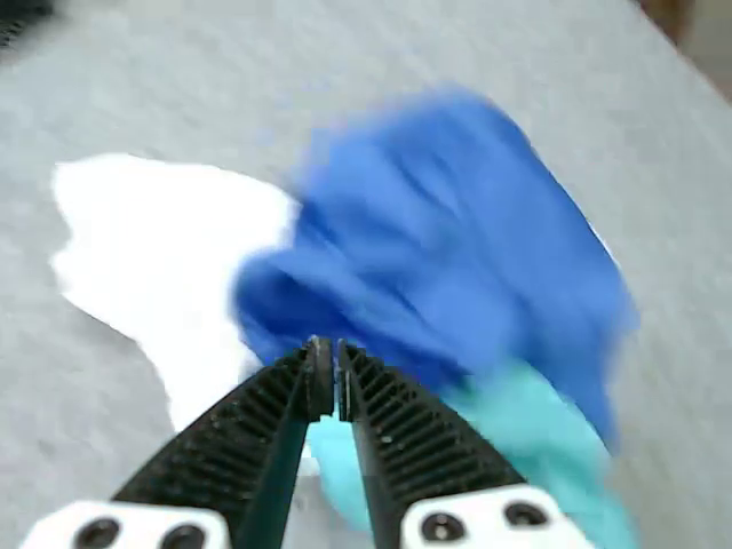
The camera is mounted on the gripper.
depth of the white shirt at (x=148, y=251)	0.285 metres
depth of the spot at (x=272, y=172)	0.316 metres
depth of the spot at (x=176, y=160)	0.316 metres
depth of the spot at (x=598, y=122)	0.330 metres
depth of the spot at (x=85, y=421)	0.285 metres
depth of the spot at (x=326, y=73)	0.332 metres
